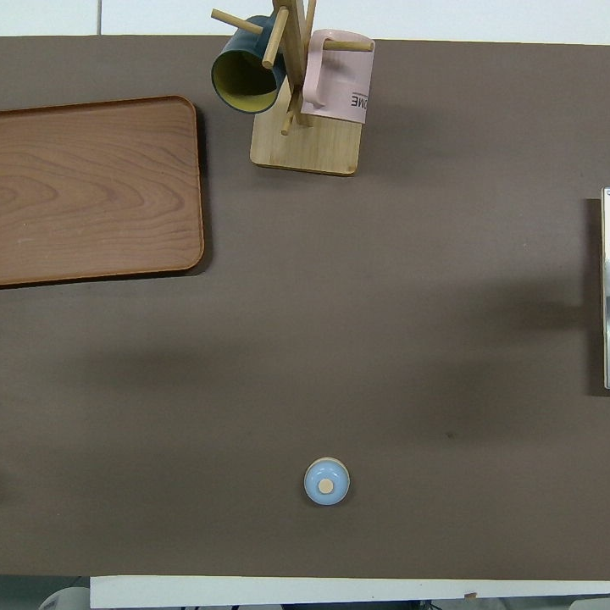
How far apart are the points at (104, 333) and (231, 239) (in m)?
0.229
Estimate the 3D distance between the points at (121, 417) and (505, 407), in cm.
55.5
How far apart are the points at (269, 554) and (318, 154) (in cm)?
58.0
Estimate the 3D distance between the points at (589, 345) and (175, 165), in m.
0.664
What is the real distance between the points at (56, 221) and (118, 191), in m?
0.100
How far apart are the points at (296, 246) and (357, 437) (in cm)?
29.2
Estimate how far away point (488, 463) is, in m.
0.837
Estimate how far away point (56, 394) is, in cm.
83.8
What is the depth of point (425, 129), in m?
0.879
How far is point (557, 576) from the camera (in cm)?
82.0
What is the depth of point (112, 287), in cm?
84.9
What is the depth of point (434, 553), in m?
0.819
